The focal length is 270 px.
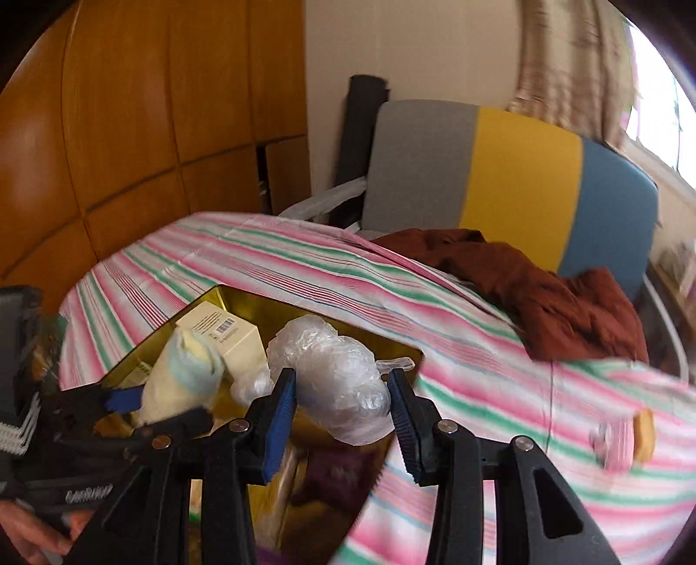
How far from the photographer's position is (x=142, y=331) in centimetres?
33.1

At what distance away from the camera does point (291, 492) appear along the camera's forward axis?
0.167 m

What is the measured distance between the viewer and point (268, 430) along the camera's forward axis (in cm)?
7.7

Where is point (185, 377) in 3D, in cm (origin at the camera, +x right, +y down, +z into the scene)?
(-9.3, 4.4, 13.5)

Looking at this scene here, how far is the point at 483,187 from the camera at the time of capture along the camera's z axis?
0.716m

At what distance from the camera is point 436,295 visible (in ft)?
1.207

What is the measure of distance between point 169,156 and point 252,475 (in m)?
1.016

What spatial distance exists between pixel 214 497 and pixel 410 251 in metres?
0.643

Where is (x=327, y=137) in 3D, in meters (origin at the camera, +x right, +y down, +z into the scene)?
(-0.075, -0.878, 1.209)

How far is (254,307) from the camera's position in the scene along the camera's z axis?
31.7 cm

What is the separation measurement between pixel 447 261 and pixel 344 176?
0.816 meters

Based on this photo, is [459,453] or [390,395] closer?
[459,453]

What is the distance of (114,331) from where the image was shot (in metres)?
0.326

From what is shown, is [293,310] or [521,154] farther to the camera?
[521,154]

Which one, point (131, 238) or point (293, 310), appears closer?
point (293, 310)

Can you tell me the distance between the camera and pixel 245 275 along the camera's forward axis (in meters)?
0.434

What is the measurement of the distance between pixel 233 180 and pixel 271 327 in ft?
3.061

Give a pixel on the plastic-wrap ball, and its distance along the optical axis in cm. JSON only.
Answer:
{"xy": [334, 382], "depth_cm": 10.4}
